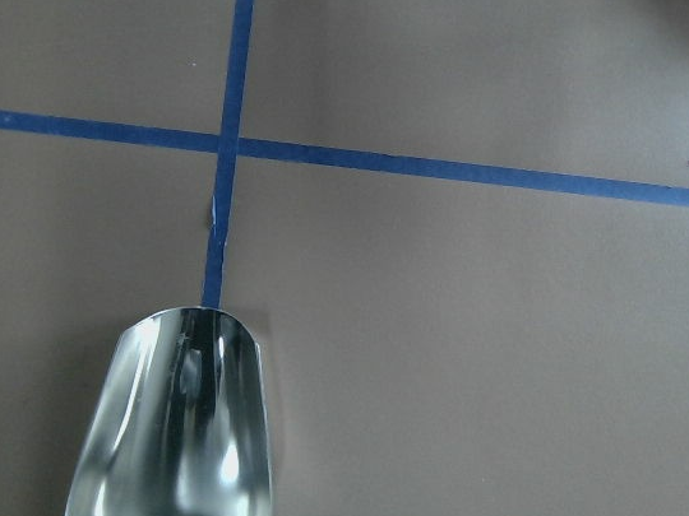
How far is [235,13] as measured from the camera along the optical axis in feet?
1.046

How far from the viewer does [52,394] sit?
1.066ft

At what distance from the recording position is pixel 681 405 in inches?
13.05

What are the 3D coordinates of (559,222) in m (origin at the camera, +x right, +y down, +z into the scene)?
(0.120, -0.020, 0.326)

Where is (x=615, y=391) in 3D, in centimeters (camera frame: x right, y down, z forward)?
(15.3, 7.5, 33.0)

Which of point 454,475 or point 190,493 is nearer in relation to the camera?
point 190,493

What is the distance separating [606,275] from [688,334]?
0.190 ft

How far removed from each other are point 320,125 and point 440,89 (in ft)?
0.228

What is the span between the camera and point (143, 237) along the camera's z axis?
1.059ft

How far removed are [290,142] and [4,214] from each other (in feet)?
0.518

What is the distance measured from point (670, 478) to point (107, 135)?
0.367m

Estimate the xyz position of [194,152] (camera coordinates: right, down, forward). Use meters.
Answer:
(-0.081, -0.058, 0.321)

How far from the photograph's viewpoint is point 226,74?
1.050ft

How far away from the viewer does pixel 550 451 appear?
0.331 meters

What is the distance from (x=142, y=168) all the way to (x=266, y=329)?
0.110 m

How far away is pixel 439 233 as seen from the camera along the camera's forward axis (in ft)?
1.068

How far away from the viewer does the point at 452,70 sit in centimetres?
32.2

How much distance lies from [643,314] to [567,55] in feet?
0.498

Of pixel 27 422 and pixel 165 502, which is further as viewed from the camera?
pixel 27 422

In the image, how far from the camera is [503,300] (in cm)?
32.7
